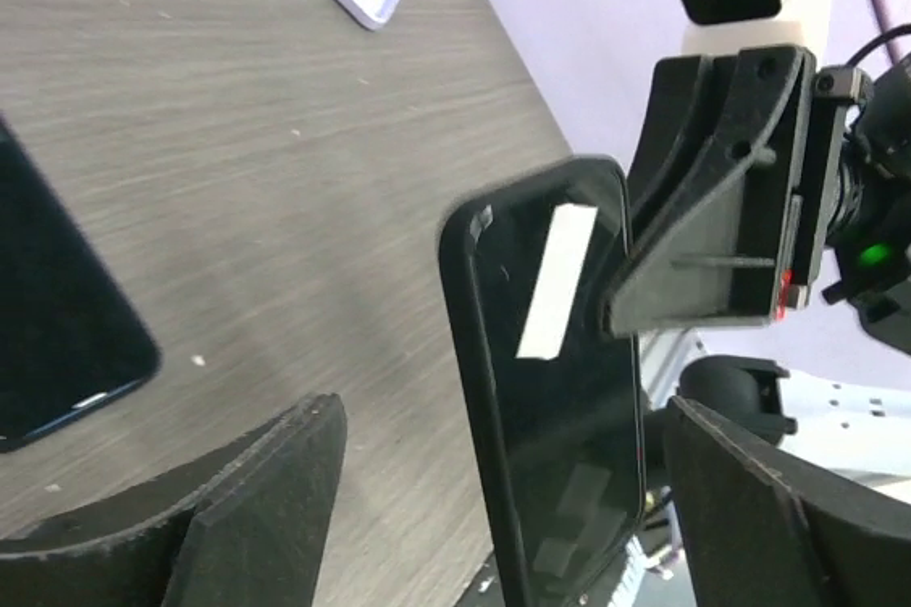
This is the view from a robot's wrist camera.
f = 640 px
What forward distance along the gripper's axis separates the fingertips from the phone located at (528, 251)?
47 millimetres.
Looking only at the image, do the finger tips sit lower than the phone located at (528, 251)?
Yes.
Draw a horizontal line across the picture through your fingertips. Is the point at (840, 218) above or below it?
Above.
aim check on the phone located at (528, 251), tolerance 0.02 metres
Yes.
